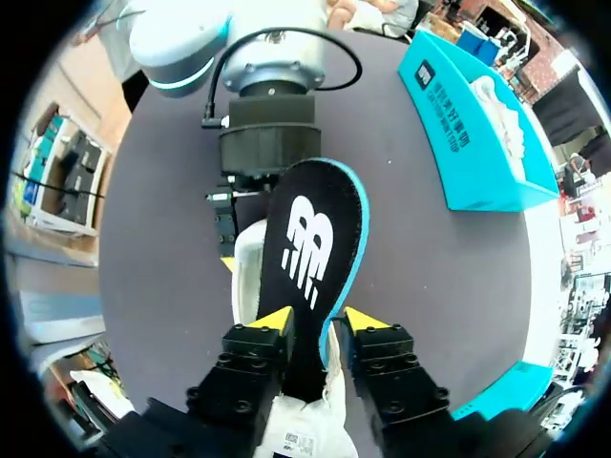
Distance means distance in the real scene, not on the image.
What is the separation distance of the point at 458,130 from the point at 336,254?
29.2 cm

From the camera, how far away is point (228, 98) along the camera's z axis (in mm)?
276

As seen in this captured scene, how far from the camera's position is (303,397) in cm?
13.9

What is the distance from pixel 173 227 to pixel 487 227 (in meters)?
0.535

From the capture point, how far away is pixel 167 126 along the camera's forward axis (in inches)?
10.13

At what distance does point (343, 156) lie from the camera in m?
0.275

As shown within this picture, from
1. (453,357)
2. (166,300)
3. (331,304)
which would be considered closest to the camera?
(331,304)

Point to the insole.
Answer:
(310, 239)

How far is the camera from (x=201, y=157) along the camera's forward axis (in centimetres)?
25.4

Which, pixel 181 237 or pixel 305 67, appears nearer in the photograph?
pixel 305 67

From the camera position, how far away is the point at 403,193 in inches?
10.83

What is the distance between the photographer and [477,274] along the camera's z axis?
26.8 cm

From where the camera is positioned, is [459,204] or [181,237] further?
[459,204]

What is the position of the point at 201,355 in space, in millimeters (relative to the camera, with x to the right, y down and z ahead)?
(-162, 167, 207)

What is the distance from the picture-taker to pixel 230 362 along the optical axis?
6.6 cm

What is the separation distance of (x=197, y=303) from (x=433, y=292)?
333 mm

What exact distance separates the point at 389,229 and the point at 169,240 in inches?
12.24

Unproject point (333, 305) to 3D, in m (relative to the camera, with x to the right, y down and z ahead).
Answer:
(0.008, 0.039, 0.105)
